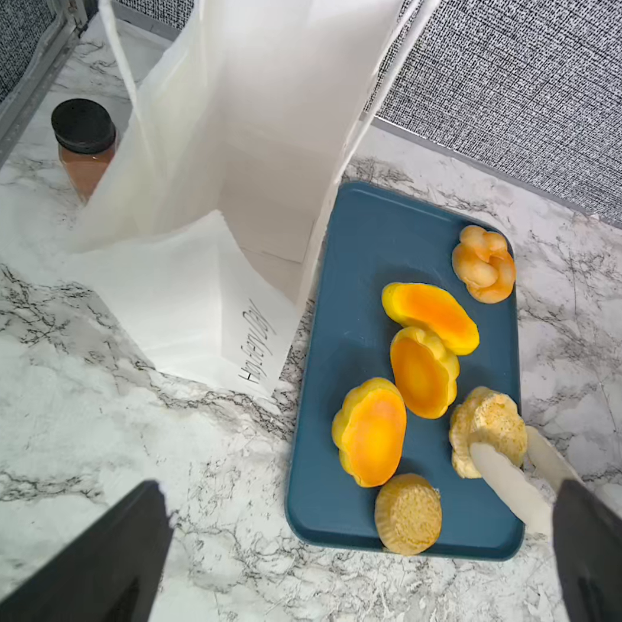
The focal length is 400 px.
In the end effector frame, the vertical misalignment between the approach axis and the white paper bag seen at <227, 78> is 7.6 centimetres up.
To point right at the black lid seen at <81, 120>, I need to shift 21.8 centimetres left and 4.6 centimetres up.
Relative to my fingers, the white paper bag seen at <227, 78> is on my left.
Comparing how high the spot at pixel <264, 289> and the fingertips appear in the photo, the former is higher.
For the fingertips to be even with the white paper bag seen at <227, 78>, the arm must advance 25.3 centimetres.
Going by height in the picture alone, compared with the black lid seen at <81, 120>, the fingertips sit lower.
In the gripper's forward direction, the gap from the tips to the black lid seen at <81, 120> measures 27.8 centimetres.
